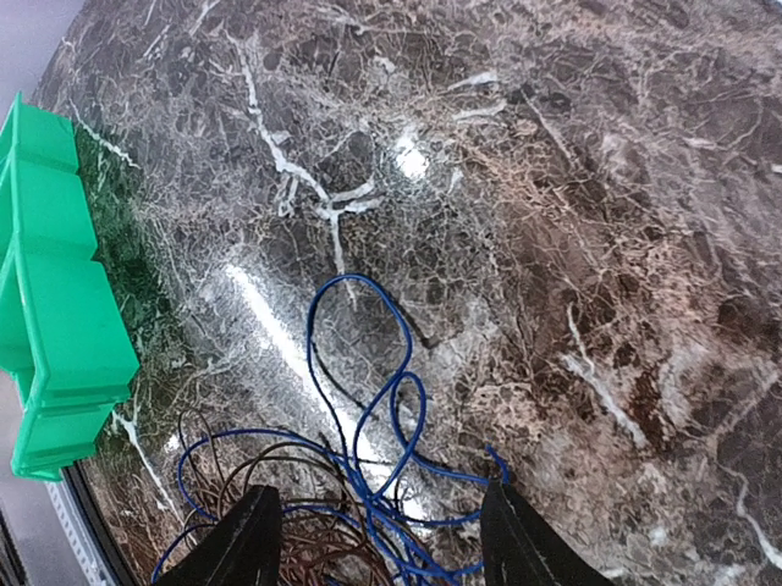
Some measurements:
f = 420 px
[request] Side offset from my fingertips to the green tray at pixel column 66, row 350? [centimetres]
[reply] Close to 18.9 centimetres left.
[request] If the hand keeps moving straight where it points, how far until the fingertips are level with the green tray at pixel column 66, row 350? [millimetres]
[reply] 105 millimetres along the approach axis.
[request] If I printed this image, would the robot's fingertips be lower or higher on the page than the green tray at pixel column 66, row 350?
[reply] The robot's fingertips are lower in the image.
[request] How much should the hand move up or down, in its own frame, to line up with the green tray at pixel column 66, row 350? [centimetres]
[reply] It's 3.1 centimetres down.
